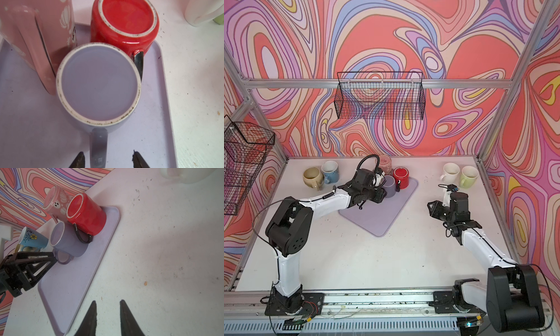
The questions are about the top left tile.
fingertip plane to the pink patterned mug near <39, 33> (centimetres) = 5
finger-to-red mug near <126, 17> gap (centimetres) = 14
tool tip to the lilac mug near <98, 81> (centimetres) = 6
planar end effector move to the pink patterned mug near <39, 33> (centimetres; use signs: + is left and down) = (+6, -9)
